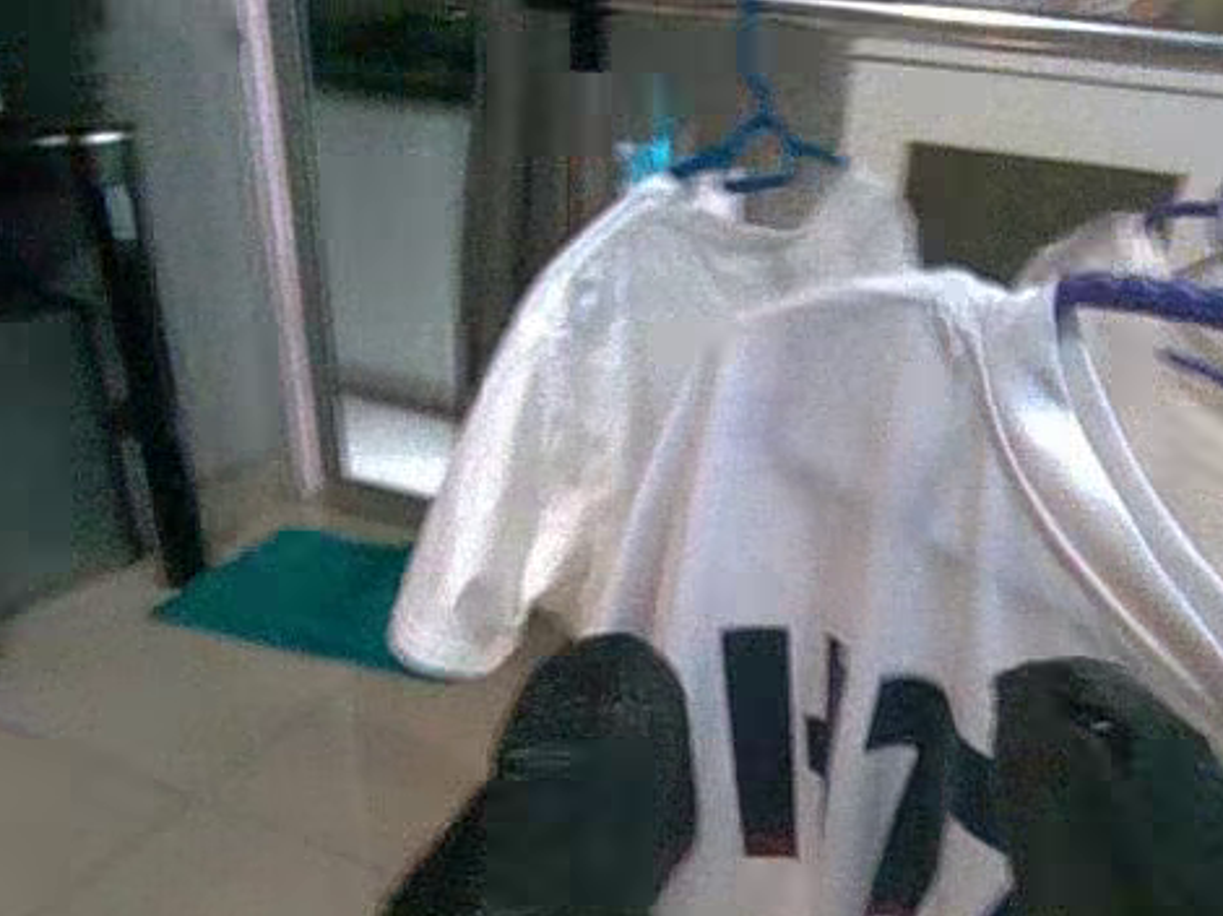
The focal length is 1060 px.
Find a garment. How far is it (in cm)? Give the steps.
Pixel: (599, 347)
Opposite edges: (394, 644), (763, 227)
Size in the image = √((763 − 394)² + (644 − 227)²) = 557 px
Real size ≈ 30.8 cm
Depth = focal length × real size / size in the image = 1060 × 30.8 / 557 = 58.6 cm
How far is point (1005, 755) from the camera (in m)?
0.094
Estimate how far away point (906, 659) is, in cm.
28.0
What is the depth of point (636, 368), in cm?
57.6
